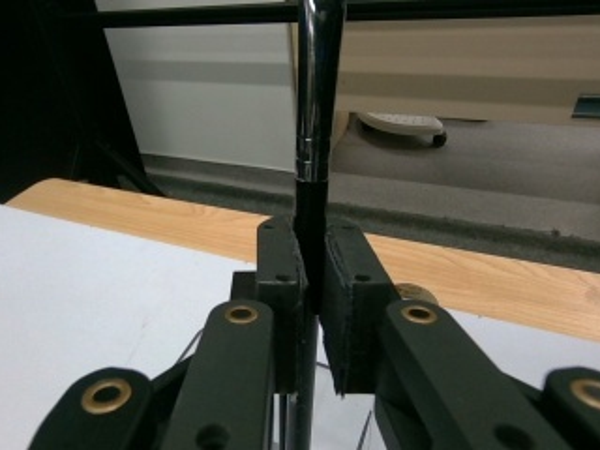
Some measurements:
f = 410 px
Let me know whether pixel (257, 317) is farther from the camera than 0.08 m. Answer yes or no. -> No.
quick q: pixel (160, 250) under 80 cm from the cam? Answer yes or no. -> Yes.
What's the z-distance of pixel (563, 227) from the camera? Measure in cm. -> ~134.3 cm.
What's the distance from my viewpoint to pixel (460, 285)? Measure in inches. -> ~14.6 in.
